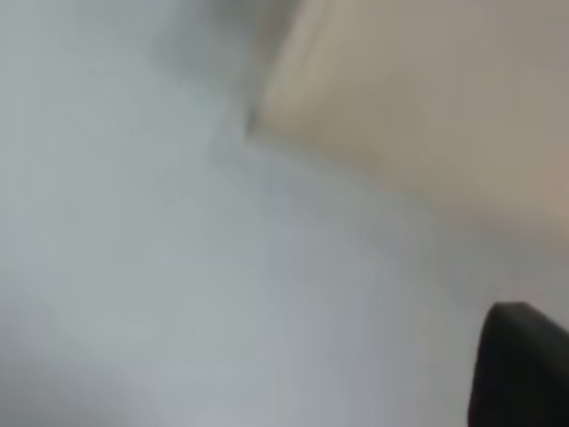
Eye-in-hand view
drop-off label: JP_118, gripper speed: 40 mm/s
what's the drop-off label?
The drop-off label is JP_118.

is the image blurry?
Yes, most of the view is out of focus.

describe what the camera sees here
A very blurry view of a pale grey-white surface with a beige, straight-edged object at the upper right and a dark shape, probably a gripper finger, at the lower right.

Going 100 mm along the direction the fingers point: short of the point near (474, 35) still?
Yes.

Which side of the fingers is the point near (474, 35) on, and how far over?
Right by 112 mm.

